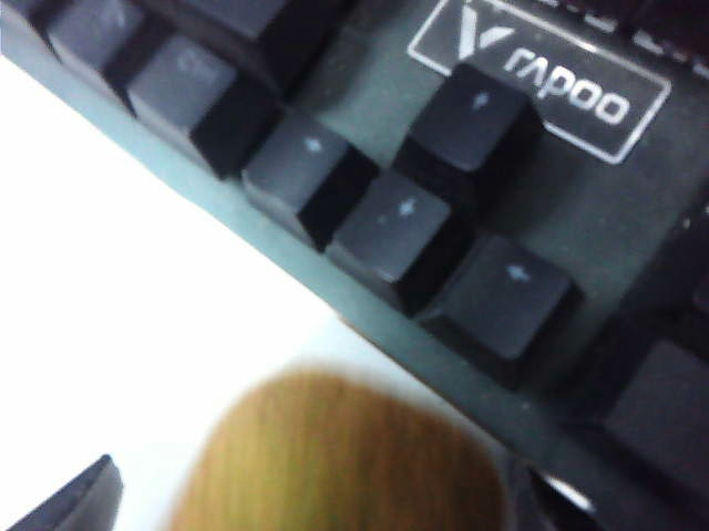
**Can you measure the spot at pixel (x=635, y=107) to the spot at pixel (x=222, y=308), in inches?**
4 in

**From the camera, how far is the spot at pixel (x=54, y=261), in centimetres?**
Looks like 14 cm.

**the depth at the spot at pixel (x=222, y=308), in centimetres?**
Depth: 13 cm.

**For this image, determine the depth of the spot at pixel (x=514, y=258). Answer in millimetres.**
Roughly 74 mm from the viewpoint.

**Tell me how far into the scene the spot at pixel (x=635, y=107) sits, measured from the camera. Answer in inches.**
It's about 3 in away.

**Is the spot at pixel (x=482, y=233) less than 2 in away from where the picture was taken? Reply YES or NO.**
NO.

